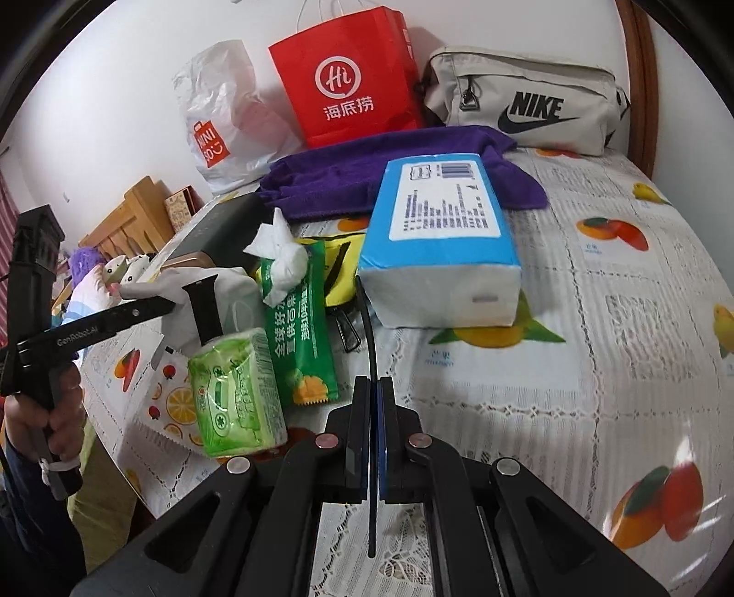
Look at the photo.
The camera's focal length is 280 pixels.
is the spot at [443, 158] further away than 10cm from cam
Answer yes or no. yes
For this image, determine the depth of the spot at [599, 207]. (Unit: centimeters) approximately 22.0cm
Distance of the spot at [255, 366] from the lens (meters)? approximately 0.149m
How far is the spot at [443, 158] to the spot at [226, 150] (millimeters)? approximately 445mm
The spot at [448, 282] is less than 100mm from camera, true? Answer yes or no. no
